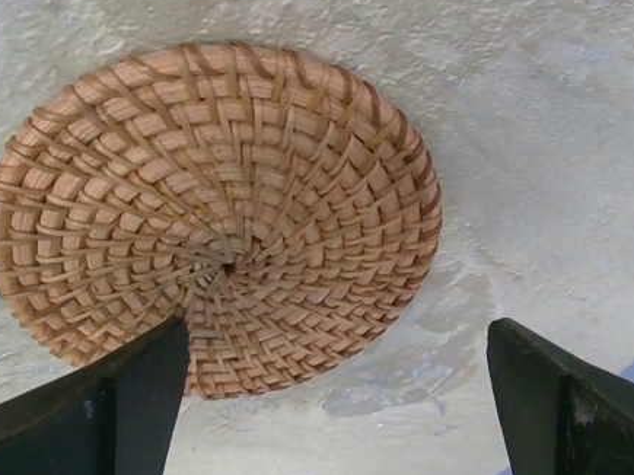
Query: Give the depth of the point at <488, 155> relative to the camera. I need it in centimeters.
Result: I'd estimate 14.3 cm.
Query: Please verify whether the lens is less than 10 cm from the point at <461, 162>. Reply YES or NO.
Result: NO
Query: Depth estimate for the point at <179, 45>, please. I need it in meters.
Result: Somewhere near 0.111 m.
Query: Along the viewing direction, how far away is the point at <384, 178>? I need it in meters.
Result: The camera is 0.133 m from the point at <384, 178>.
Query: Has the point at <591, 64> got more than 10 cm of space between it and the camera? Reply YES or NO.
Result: YES
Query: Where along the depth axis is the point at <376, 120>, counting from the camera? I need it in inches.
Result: It's 4.9 in away.
